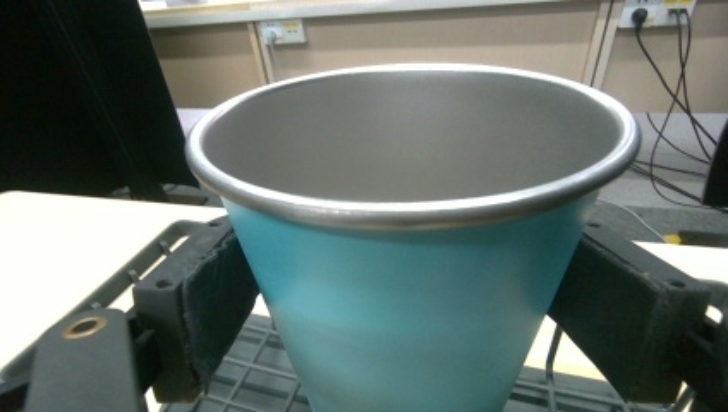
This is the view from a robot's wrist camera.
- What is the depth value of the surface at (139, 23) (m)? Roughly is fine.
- approximately 1.09 meters
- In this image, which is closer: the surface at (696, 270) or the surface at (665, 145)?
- the surface at (696, 270)
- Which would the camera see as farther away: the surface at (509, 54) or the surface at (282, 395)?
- the surface at (509, 54)
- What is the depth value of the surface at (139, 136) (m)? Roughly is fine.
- approximately 1.30 meters
